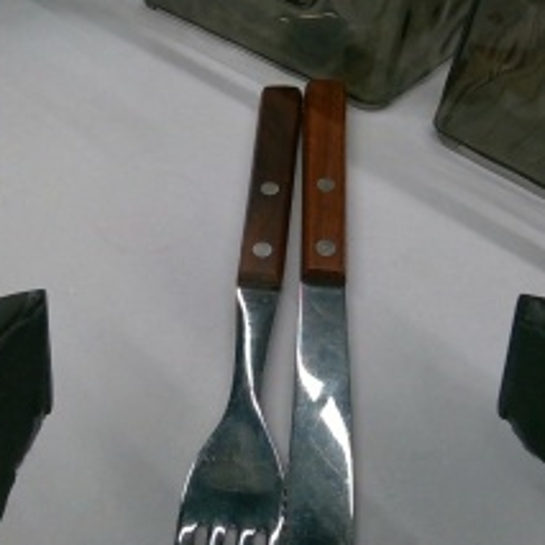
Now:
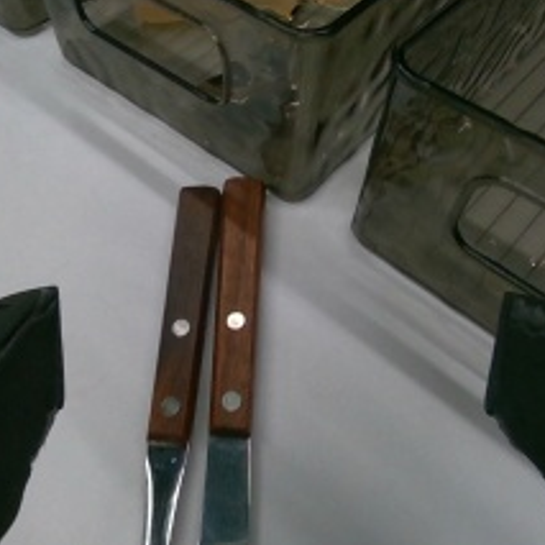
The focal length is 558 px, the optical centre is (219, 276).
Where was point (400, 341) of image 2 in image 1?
[491, 219]
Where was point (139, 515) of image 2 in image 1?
[227, 352]
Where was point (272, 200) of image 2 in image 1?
[352, 109]
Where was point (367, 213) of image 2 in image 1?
[454, 102]
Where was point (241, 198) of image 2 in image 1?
[324, 94]
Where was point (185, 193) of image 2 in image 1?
[268, 91]
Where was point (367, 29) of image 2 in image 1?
out of view
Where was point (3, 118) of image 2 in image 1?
[85, 44]
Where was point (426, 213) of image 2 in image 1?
[523, 75]
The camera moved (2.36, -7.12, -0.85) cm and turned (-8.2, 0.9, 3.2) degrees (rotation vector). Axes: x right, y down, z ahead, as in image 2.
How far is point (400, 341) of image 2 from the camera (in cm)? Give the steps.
Same point in image 1: (491, 219)
Lens distortion: small
With the camera's turn undone = (491, 219) rotated by (8.2, -0.9, -3.2) degrees = (482, 122)
Shift in y = 122 - 341 = -219 px
Pixels from centre = 122 - 276 = -154 px
Depth = (focal length · move down - pixels from centre · move ahead) / shift = (558 · (-7.12) - (-154) · (-0.85)) / (-219) = (-3972.96 - 130.9) / (-219) = -4103.86 / (-219) = 18.7 cm
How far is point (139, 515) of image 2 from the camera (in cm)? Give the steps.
Same point in image 1: (227, 352)
Lens distortion: small
With the camera's turn undone = (227, 352) rotated by (8.2, -0.9, -3.2) degrees = (220, 271)
Shift in y = 271 - 515 = -244 px
Pixels from centre = 271 - 276 = -5 px
Depth = (focal length · move down - pixels from centre · move ahead) / shift = (558 · (-7.12) - (-5) · (-0.85)) / (-244) = (-3972.96 - 4.25) / (-244) = -3977.21 / (-244) = 16.3 cm
